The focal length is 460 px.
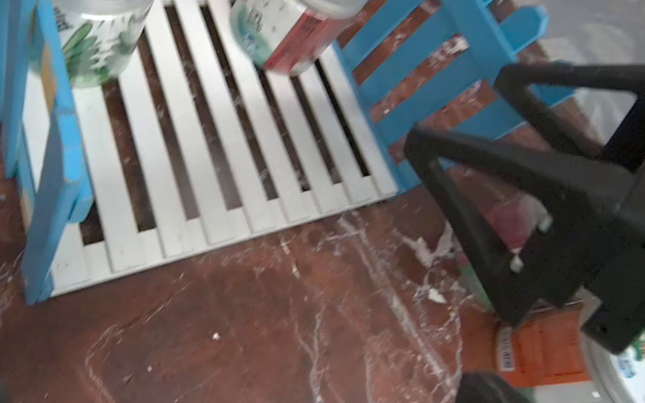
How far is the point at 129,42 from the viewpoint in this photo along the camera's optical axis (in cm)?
26.4

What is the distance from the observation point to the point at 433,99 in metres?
0.370

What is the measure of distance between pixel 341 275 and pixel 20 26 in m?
0.273

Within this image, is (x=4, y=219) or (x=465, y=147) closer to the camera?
(x=465, y=147)

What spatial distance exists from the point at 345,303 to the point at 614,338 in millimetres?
183

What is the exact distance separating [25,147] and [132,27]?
91mm

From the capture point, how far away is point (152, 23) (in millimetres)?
320

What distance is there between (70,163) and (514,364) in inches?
15.10

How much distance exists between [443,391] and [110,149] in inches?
11.35

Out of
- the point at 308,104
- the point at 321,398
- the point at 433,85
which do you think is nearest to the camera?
the point at 321,398

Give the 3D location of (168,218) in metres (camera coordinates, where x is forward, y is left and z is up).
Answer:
(0.280, 0.097, -0.010)

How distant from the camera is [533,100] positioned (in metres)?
0.277

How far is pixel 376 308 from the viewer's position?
0.373 meters

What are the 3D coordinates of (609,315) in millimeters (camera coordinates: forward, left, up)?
(198, -100, -36)

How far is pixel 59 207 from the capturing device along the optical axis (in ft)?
0.434

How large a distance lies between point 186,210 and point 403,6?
225 mm

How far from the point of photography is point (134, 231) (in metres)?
0.265

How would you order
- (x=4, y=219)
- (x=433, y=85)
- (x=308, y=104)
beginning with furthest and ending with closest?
(x=308, y=104) > (x=433, y=85) > (x=4, y=219)

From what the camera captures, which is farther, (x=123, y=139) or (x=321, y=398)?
(x=321, y=398)

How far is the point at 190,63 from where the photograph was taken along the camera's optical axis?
35.0cm

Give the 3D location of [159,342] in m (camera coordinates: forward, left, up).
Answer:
(0.272, 0.097, -0.077)

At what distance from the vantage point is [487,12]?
0.322m
